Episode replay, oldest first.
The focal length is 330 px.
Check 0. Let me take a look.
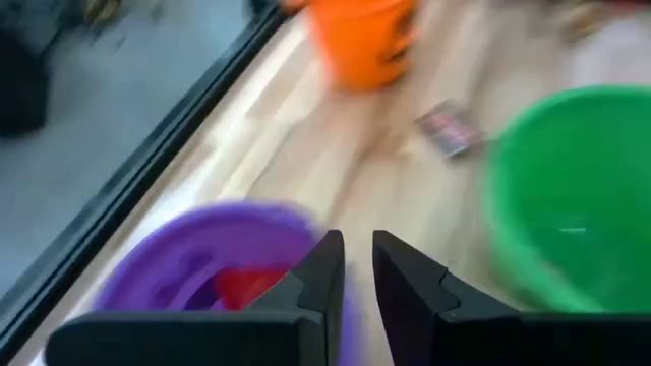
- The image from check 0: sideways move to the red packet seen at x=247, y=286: Left 8 cm
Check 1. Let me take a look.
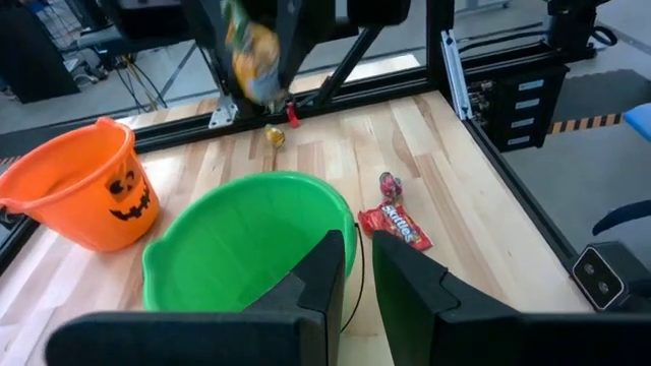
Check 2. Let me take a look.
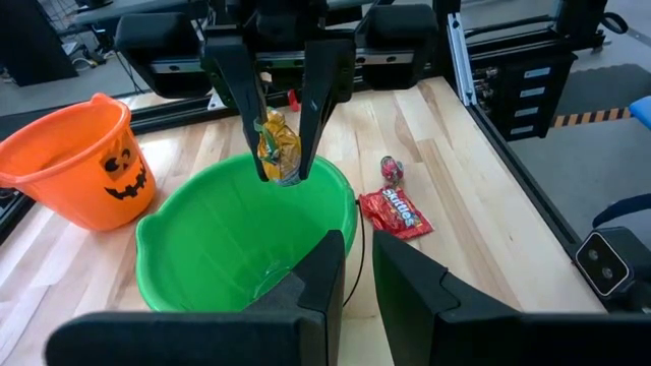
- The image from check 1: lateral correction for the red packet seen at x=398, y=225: Right
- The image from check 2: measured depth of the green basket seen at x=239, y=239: 34 cm
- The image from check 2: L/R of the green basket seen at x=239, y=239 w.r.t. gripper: Left
